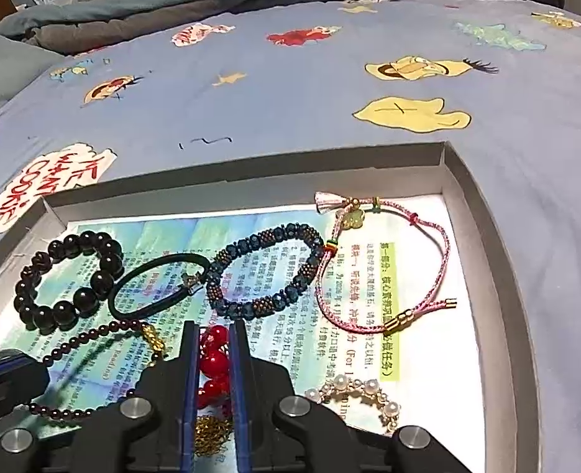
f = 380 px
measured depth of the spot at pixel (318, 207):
22.1 centimetres
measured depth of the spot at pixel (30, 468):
4.9 centimetres
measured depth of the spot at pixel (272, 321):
17.3 centimetres
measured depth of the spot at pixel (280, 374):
9.6 centimetres
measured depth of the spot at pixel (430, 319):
15.6 centimetres
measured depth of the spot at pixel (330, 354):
15.4 centimetres
